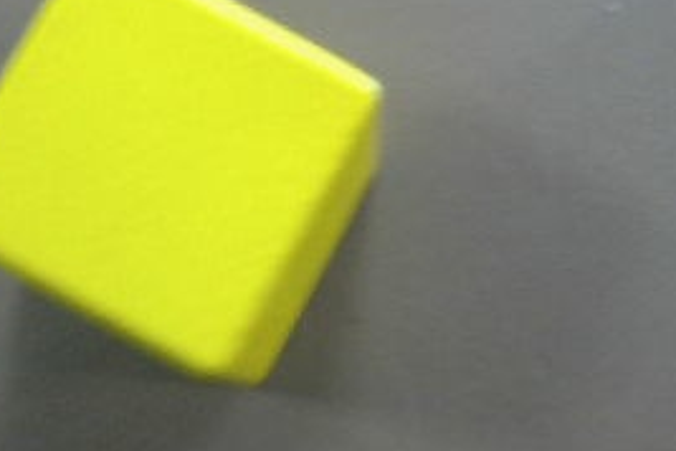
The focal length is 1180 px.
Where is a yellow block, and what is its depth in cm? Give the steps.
Location: (165, 160)
Edge pixels: (83, 311), (252, 10)
Apparent span = √((252 - 83)² + (311 - 10)²) = 345 px
Real span ≈ 5.0 cm
Depth = focal length · real span / apparent span = 1180 · 5.0 / 345 = 17.1 cm
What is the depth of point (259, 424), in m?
0.219
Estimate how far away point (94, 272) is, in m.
0.169
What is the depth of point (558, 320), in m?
0.222
